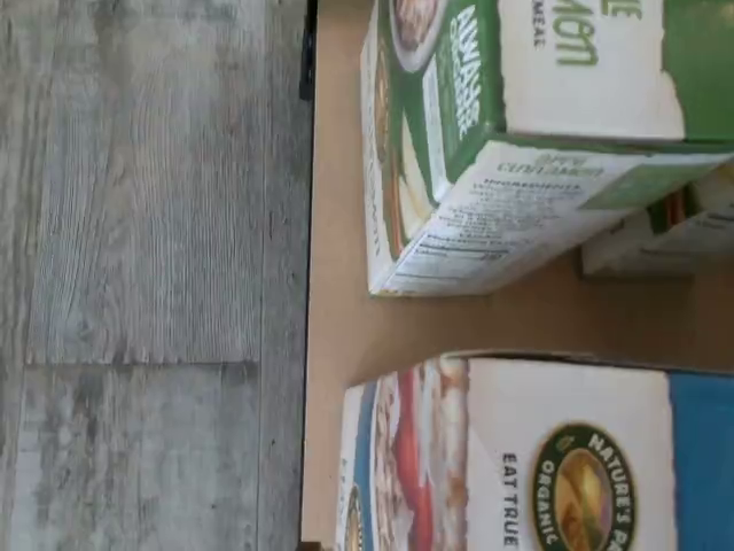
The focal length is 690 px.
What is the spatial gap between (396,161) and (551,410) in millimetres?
133

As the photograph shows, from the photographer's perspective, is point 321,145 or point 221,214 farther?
point 221,214

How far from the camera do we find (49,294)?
0.405 metres

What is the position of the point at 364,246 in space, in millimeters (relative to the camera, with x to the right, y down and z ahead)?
(-6, -21, 349)

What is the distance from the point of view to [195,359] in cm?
40.6

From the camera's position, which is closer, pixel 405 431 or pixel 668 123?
pixel 668 123

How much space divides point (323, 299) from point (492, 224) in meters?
0.148

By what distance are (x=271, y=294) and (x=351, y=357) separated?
0.329ft

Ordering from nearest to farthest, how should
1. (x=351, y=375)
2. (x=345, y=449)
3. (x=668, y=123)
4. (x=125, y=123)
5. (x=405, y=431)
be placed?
(x=668, y=123) < (x=405, y=431) < (x=345, y=449) < (x=351, y=375) < (x=125, y=123)

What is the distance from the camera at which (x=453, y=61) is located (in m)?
0.168

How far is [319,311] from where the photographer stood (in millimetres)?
342

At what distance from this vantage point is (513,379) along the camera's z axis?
0.136 m

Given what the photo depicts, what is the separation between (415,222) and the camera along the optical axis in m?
0.223

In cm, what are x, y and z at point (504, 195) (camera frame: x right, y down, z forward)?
(3.4, -2.4, 18.3)

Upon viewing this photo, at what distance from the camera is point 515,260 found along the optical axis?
25.8cm

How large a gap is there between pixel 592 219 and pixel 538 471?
0.101 meters

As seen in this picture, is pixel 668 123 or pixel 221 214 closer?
pixel 668 123

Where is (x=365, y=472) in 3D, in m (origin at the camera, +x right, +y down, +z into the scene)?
(-0.004, 0.062, 0.232)

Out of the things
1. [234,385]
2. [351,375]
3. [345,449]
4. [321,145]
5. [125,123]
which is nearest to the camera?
[345,449]

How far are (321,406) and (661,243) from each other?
17.0cm

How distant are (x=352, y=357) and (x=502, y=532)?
0.694 feet

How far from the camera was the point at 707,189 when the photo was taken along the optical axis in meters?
0.246

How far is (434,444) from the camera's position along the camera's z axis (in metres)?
0.148
